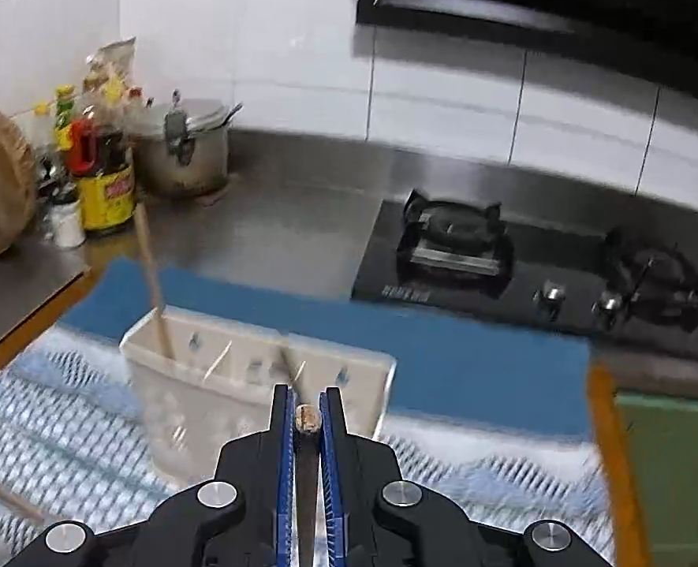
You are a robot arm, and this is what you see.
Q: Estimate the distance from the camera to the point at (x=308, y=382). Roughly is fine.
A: 365mm.
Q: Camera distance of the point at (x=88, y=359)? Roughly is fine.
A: 509mm.
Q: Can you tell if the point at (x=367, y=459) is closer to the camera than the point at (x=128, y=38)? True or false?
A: True.
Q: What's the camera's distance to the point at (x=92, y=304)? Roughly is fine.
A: 602mm.
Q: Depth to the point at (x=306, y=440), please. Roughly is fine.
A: 111mm.
